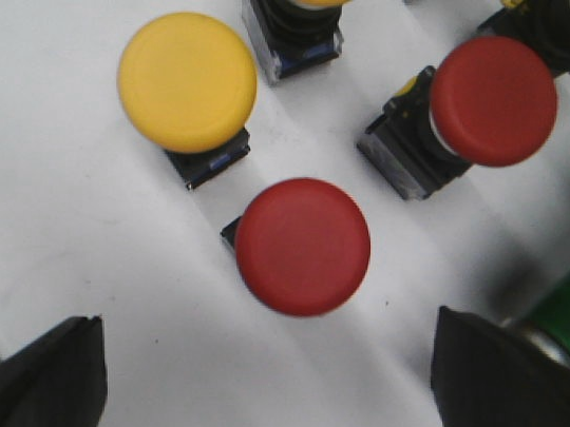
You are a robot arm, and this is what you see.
Viewing this photo on a small screen that starts at the top and scrolls down, which of the red button at (302, 237) or the yellow mushroom-head push button at (295, 34) comes into view first?
the yellow mushroom-head push button
Taking the top-left corner as the origin, which would have the maximum y pixel coordinate, the yellow mushroom-head push button at (295, 34) or the red button at (302, 237)?
the red button
